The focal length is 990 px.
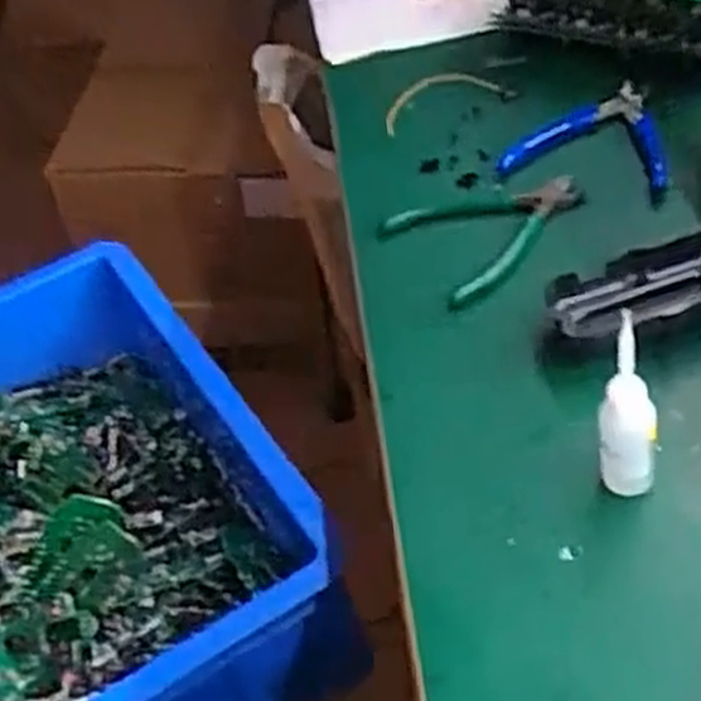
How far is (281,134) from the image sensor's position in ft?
3.082

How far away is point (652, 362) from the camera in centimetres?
49.9

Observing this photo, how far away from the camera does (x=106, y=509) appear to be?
0.643m

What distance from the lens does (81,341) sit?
85.3 cm

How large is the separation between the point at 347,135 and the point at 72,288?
0.253m

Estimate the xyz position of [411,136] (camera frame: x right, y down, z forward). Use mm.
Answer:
(48, -163, 759)

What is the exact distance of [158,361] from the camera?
859mm

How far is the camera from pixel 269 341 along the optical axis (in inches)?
55.41

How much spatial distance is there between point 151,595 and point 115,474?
0.378 ft

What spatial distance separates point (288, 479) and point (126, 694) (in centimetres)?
15.0

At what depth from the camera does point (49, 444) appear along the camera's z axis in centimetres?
76.7

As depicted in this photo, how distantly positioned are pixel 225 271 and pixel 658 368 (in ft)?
3.164

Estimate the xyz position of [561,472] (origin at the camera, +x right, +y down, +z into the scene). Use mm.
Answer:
(104, 60, 481)

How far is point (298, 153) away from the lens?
0.924 m

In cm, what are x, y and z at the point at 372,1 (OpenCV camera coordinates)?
(2.1, -30.0, 86.4)

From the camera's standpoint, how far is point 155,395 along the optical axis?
0.860m

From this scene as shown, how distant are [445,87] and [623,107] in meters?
0.144
